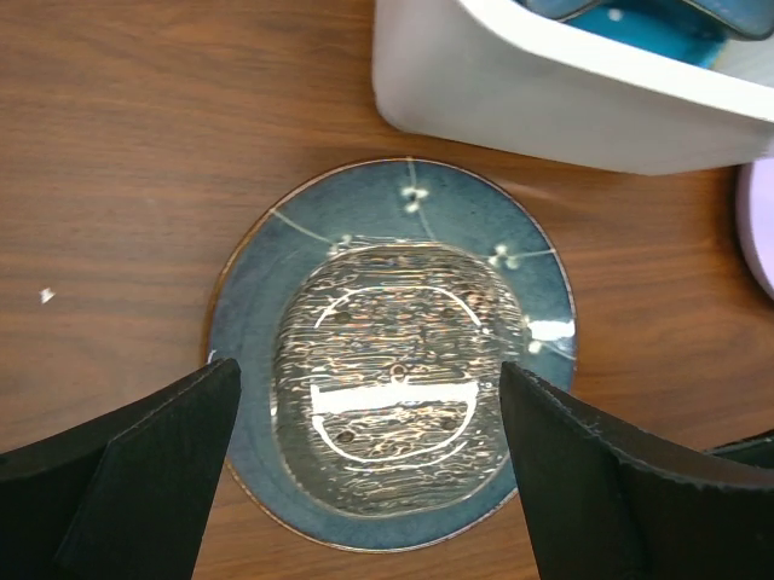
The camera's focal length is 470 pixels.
What forward distance along the approach axis separates the fingertips from the blue plate near (375, 301)?
a) 0.046 m
b) 0.161 m
c) 0.086 m
d) 0.025 m
-> c
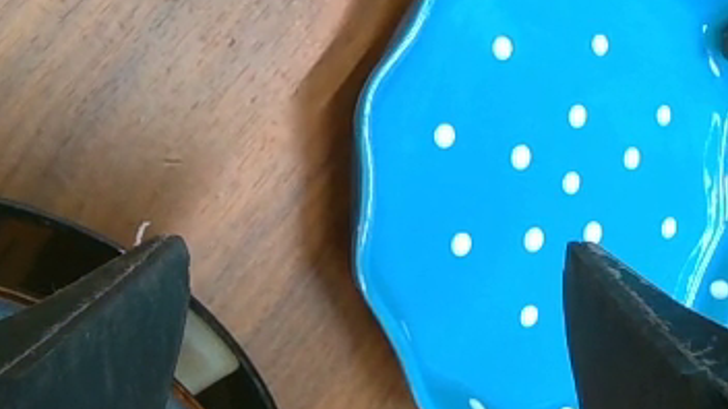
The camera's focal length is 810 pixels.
What forward distance along the approach axis separates the fingertips from the blue dotted plate near (555, 102)?
a) 0.182 m
b) 0.291 m
c) 0.114 m
-> c
